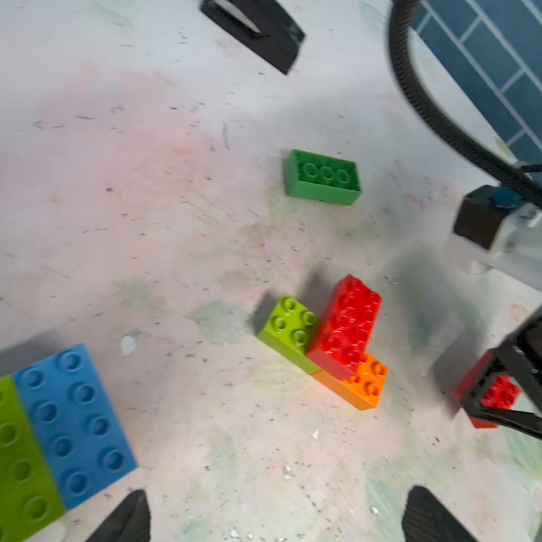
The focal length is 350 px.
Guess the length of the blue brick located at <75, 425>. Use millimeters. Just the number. 62
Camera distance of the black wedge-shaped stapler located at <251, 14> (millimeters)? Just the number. 319
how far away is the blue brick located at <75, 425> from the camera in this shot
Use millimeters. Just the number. 162
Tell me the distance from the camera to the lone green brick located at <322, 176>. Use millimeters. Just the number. 299
